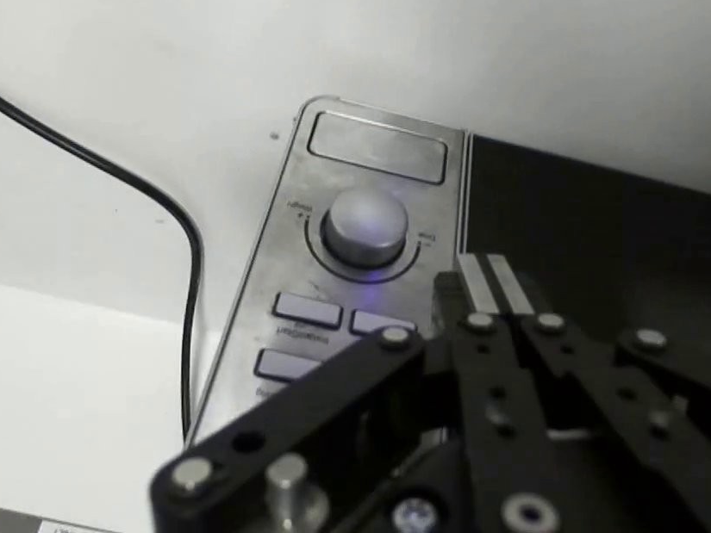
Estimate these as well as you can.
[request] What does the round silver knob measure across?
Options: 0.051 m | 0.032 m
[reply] 0.032 m
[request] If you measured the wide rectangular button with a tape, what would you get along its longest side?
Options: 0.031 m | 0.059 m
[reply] 0.059 m
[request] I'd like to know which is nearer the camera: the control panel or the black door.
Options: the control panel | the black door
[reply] the control panel
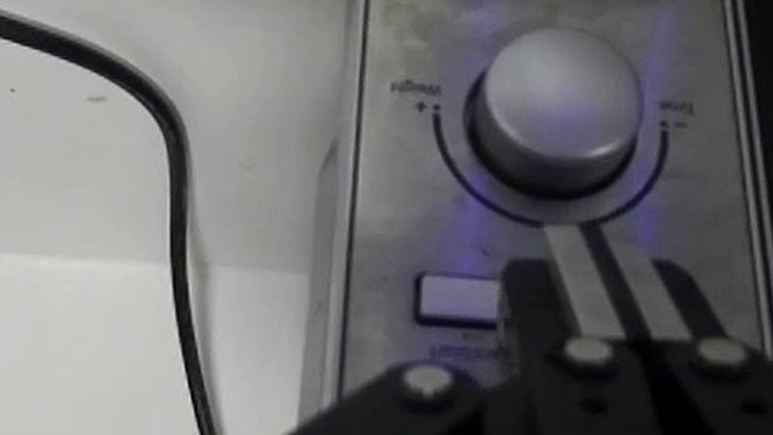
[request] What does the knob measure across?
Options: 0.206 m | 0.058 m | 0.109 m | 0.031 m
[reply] 0.031 m
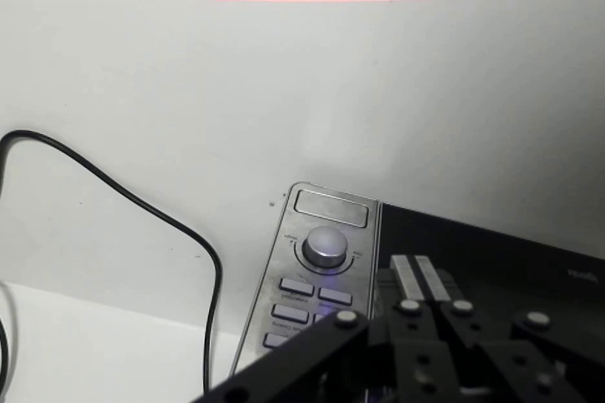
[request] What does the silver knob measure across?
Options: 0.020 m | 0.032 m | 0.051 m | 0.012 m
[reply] 0.032 m
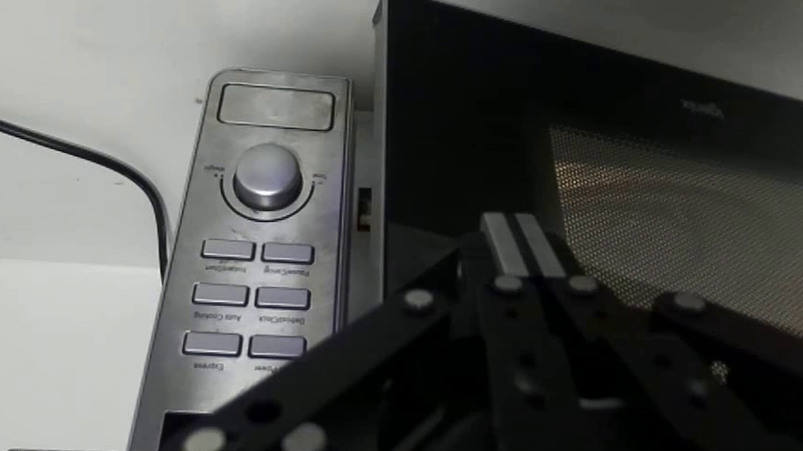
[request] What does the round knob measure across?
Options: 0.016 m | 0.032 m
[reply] 0.032 m
